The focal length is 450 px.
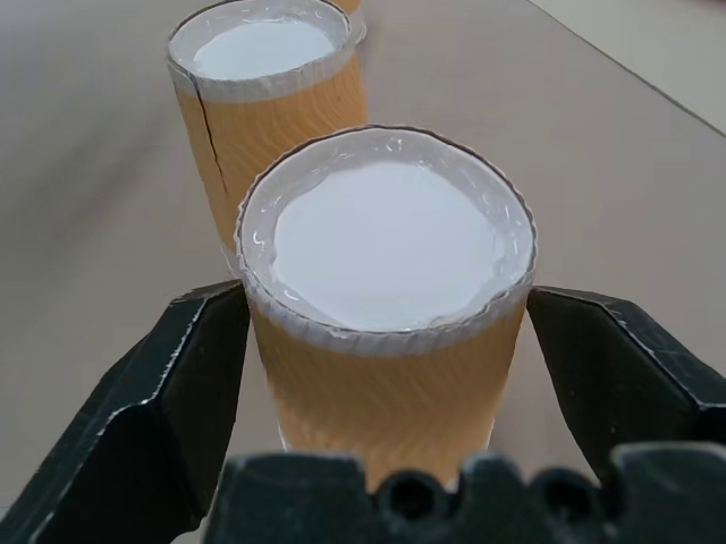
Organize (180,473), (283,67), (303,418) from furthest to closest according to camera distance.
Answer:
1. (283,67)
2. (303,418)
3. (180,473)

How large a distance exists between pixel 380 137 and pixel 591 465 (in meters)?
0.08

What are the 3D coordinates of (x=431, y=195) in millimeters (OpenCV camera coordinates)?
(15, -15, 94)

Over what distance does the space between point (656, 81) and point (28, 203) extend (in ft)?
1.13

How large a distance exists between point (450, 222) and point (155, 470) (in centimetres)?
6.5

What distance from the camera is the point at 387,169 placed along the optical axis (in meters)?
0.10

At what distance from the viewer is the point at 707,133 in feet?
0.77

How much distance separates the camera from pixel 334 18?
136 millimetres

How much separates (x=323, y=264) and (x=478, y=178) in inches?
1.47

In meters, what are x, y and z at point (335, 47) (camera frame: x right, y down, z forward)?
(-0.007, -0.063, 0.129)

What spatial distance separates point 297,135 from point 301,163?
0.112 ft

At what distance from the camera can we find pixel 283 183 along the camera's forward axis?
9.6 cm

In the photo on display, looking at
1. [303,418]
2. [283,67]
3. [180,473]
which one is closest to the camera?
[180,473]

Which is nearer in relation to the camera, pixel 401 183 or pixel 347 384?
pixel 347 384

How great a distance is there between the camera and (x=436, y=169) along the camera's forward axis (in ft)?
0.32

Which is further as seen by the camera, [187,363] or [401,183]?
[401,183]

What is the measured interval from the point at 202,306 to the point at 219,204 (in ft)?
0.26

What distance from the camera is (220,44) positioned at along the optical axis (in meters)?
0.13

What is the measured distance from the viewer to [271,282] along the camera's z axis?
0.08 meters

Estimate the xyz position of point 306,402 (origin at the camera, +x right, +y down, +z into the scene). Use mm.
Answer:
(-9, 25, 83)

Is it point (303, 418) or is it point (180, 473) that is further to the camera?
point (303, 418)

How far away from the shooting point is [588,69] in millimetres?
278

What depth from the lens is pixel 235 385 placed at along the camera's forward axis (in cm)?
8.8
